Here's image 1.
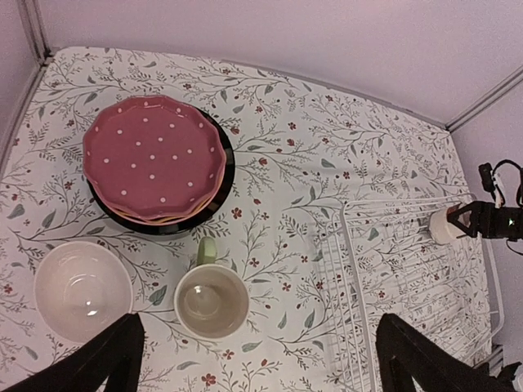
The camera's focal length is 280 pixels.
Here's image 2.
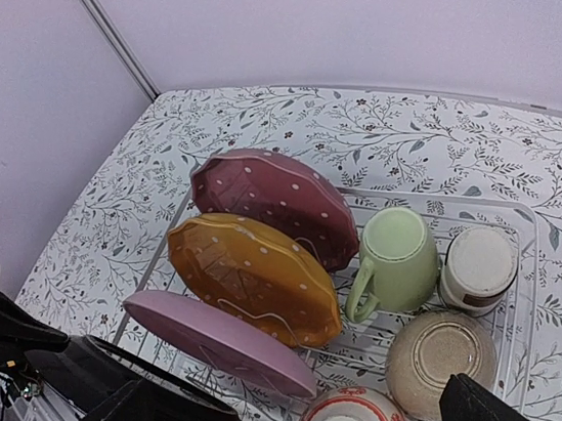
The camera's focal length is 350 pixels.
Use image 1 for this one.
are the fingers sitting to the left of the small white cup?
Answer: No.
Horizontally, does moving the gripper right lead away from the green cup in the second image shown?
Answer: No.
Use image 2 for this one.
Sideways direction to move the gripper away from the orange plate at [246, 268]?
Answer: Right.
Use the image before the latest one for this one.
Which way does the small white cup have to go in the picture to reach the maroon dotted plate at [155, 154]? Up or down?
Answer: Up.
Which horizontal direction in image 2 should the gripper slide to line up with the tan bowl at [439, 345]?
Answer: Right.
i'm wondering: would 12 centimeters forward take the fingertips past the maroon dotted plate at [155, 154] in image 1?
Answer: No.
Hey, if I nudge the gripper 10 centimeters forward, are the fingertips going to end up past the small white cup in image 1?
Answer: No.
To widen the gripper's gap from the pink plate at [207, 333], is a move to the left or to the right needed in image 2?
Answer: Right.
